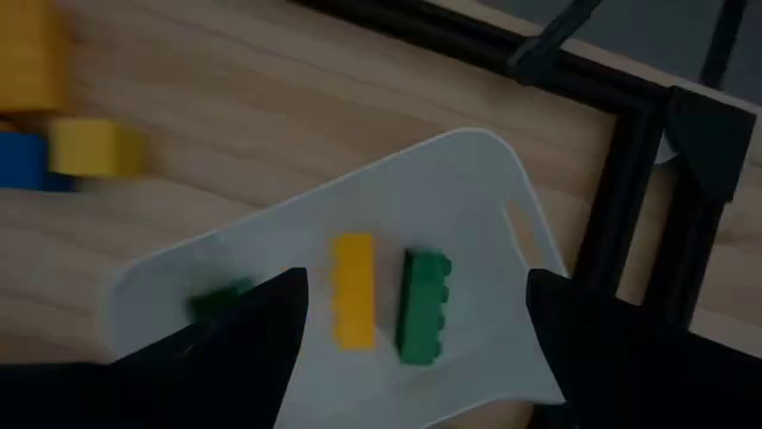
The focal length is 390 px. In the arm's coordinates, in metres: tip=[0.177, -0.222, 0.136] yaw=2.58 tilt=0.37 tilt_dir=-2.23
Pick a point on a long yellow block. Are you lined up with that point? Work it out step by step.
Long yellow block: pixel (32, 37)
Spot straight below the gripper: (393, 247)
Gap right in the image ≈ -0.202 m
Gap up in the image ≈ 0.119 m
Image right, in the arm's axes = (cos(yaw), sin(yaw)) = (cos(2.58), sin(2.58)) = (-0.846, 0.533)
Image up, in the arm's axes = (-sin(yaw), cos(yaw)) = (-0.533, -0.846)
Move = gap right × image right + gap up × image up = -0.202 × (-0.846, 0.533) + 0.119 × (-0.533, -0.846) = (0.107, -0.208) m
Goal = tip + move = (0.177, -0.222) + (0.107, -0.208) = (0.284, -0.430) m
Distance to move = √(0.107² + (-0.208)²) = 0.234 m
Lined up (within 0.02 m)? 0.234 ≥ 0.02, so no
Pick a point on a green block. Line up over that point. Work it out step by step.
Green block: pixel (426, 263)
Spot straight below the gripper: (393, 247)
Gap right in the image ≈ 0.018 m
Gap up in the image ≈ -0.008 m
Image right, in the arm's axes = (cos(yaw), sin(yaw)) = (cos(2.58), sin(2.58)) = (-0.846, 0.533)
Image up, in the arm's axes = (-sin(yaw), cos(yaw)) = (-0.533, -0.846)
Move = gap right × image right + gap up × image up = 0.018 × (-0.846, 0.533) + (-0.008) × (-0.533, -0.846) = (-0.011, 0.016) m
Goal = tip + move = (0.177, -0.222) + (-0.011, 0.016) = (0.166, -0.206) m
Distance to move = √((-0.011)² + 0.016²) = 0.019 m
Lined up before moving (within 0.02 m)? 0.019 < 0.02, so yes
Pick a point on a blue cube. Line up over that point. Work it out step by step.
Blue cube: pixel (25, 174)
Spot straight below the gripper: (393, 247)
Gap right in the image ≈ -0.201 m
Gap up in the image ≈ 0.041 m
Image right, in the arm's axes = (cos(yaw), sin(yaw)) = (cos(2.58), sin(2.58)) = (-0.846, 0.533)
Image up, in the arm's axes = (-sin(yaw), cos(yaw)) = (-0.533, -0.846)
Move = gap right × image right + gap up × image up = -0.201 × (-0.846, 0.533) + 0.041 × (-0.533, -0.846) = (0.148, -0.142) m
Goal = tip + move = (0.177, -0.222) + (0.148, -0.142) = (0.325, -0.364) m
Distance to move = √(0.148² + (-0.142)²) = 0.205 m
Lined up before moving (within 0.02 m)? 0.205 ≥ 0.02, so no
